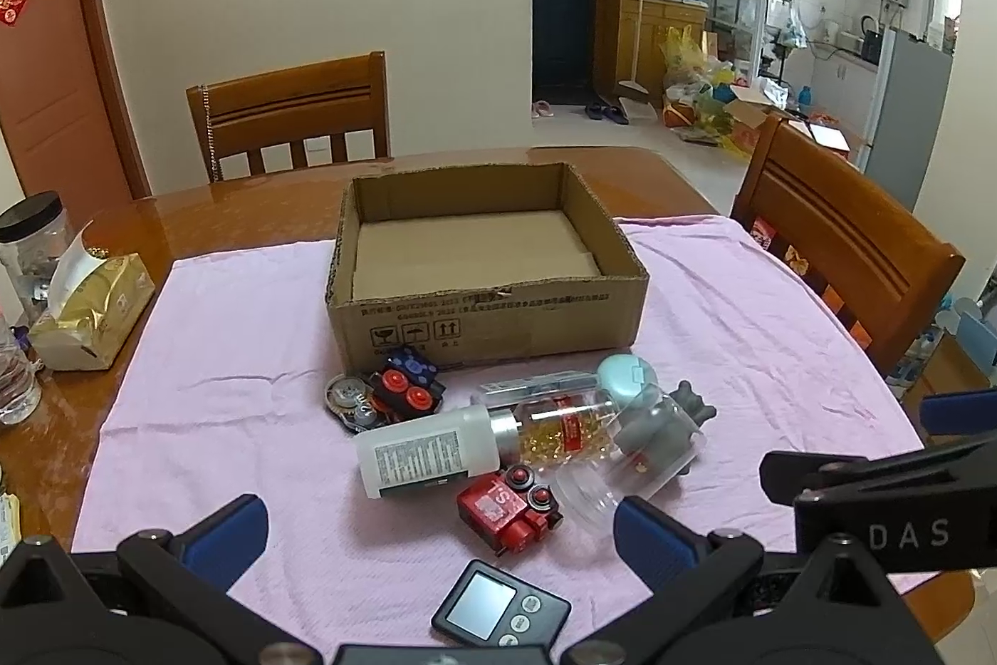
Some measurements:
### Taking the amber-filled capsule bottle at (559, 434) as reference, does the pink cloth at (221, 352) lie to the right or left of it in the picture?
Left

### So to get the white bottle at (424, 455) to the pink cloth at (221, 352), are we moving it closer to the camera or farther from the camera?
Farther

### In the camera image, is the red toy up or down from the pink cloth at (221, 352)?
Down

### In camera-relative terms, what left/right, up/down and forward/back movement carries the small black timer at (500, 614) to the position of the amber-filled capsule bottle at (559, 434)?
4.2 cm right, 9.7 cm up, 5.7 cm forward

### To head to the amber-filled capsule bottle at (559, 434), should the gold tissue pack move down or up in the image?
Down

